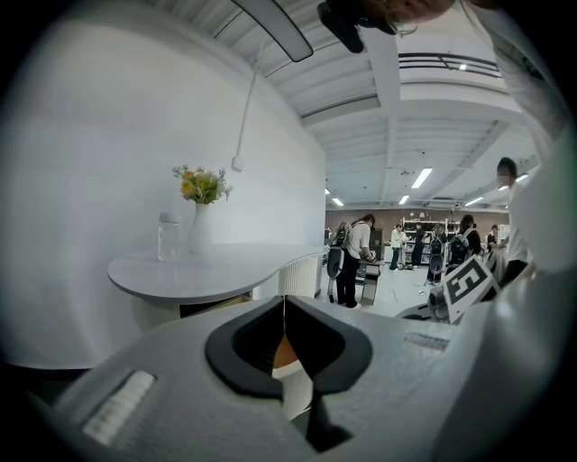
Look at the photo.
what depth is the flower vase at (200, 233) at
19.4 inches from the camera.
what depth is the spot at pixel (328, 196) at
187.1 inches from the camera.
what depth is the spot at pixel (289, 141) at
59.5 inches from the camera.
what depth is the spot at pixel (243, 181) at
39.2 inches from the camera.
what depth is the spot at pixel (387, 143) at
76.3 inches from the camera.
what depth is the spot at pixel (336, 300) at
89.2 inches from the camera.
